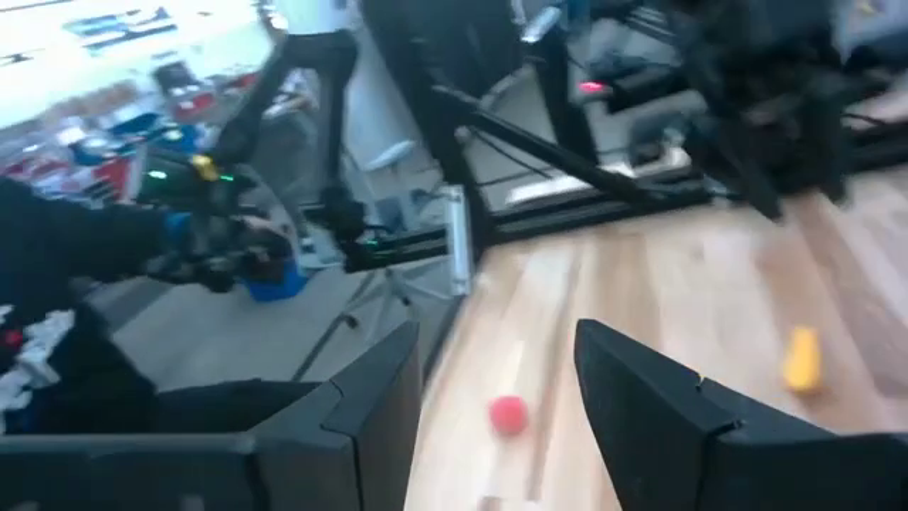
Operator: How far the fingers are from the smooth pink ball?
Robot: Roughly 31.1 centimetres
